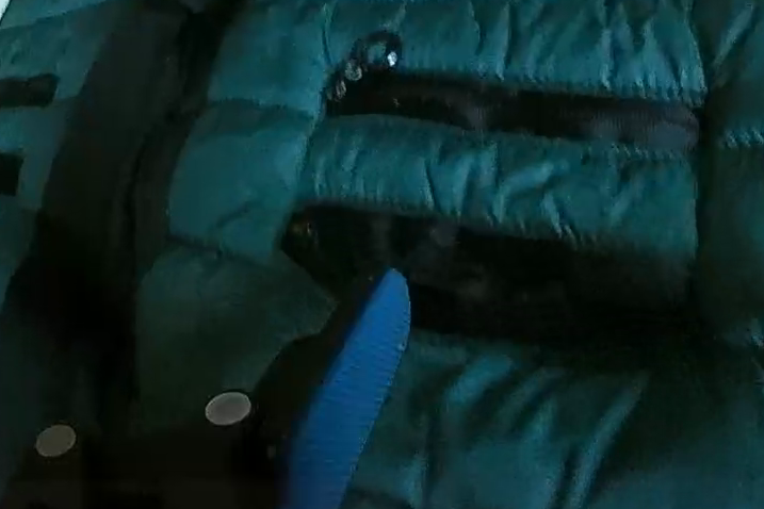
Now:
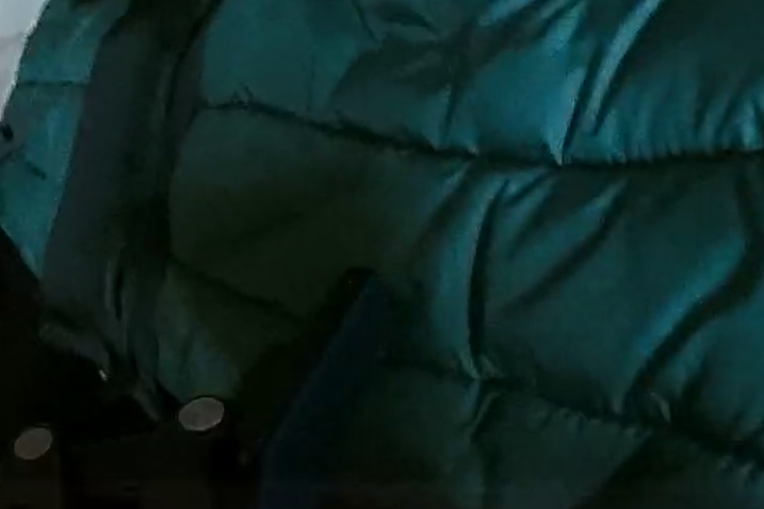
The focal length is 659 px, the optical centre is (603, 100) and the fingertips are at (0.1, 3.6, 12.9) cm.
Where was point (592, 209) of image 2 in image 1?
out of view
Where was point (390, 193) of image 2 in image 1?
out of view
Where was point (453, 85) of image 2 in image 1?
[428, 455]
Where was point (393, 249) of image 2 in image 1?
out of view
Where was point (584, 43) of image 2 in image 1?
[560, 443]
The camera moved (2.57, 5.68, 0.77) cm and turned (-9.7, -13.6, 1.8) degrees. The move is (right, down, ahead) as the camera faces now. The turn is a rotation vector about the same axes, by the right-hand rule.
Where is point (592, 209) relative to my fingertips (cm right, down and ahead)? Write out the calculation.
In image 1: out of view, so can't triangulate
Estimated depth ≈ 10.4 cm
Right of the camera = (x - centre x) · depth / focal length = (592 - 603) · 10.4 / 659 = -0.2 cm
Down from the camera = (y - centre y) · depth / focal length = (209 - 100) · 10.4 / 659 = 1.7 cm
From the fingertips = (right, down, depth) - fingertips = (-0.2, 1.7, 10.4) - (0.1, 3.6, 12.9) = (-0.3, -1.9, -2.5) cm
Between the fingers? no
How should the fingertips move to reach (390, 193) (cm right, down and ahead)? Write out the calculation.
In image 1: out of view, so can't triangulate
Estimated depth ≈ 12.4 cm
Right of the camera ≈ -4.2 cm
Down from the camera ≈ 1.8 cm
From the fingertips = (right, down, depth) - fingertips = (-4.2, 1.8, 12.4) - (0.1, 3.6, 12.9) = (-4.3, -1.8, -0.5) cm
Between the fingers? no
